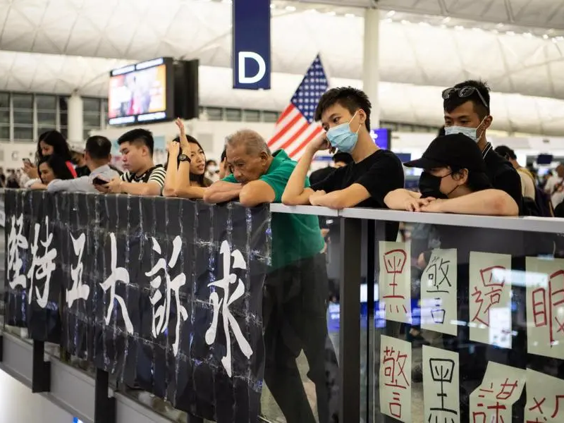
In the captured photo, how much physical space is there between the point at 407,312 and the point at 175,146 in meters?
2.75

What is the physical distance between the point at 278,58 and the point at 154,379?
24.9 m

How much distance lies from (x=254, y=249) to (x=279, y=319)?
375 mm

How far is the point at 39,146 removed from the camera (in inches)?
308

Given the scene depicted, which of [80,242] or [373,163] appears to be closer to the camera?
[373,163]

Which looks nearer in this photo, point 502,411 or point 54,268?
point 502,411

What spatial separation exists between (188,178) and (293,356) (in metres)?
1.51

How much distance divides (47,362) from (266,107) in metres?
38.7

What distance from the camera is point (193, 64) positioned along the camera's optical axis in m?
15.4

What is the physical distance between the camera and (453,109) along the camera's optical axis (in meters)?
4.01

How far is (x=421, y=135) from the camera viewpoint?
30500 millimetres

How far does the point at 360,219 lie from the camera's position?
348 centimetres

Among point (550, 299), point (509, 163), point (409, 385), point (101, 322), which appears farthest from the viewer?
point (101, 322)

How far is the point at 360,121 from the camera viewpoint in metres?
4.09

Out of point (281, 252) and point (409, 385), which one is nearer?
point (409, 385)

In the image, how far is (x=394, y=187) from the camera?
3.80 m

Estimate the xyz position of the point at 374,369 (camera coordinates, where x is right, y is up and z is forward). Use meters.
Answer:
(0.39, -0.66, 3.43)

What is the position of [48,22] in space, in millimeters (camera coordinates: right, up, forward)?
(-7374, 5990, 25703)

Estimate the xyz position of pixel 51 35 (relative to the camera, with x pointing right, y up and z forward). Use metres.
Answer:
(-7.44, 5.68, 26.25)

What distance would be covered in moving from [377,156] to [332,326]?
899 mm

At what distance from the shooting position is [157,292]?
5107mm

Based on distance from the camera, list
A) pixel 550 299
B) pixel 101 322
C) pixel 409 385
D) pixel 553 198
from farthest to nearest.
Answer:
pixel 553 198 → pixel 101 322 → pixel 409 385 → pixel 550 299

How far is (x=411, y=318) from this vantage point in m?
3.16
